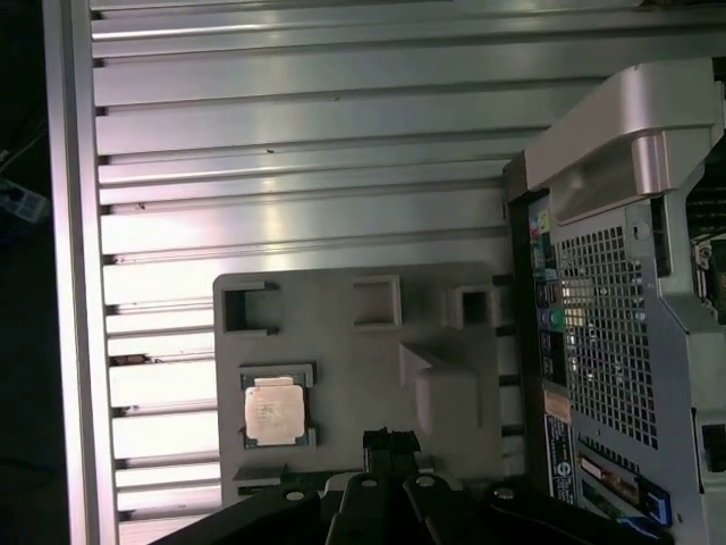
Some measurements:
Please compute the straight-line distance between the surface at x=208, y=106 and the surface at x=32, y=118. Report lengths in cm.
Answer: 113.6 cm
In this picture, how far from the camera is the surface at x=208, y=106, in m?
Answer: 0.357 m
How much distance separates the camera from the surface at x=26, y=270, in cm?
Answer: 114.4 cm
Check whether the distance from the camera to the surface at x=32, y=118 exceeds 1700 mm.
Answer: No
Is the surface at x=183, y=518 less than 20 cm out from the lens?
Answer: No
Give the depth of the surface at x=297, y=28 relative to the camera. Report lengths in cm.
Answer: 36.1 cm
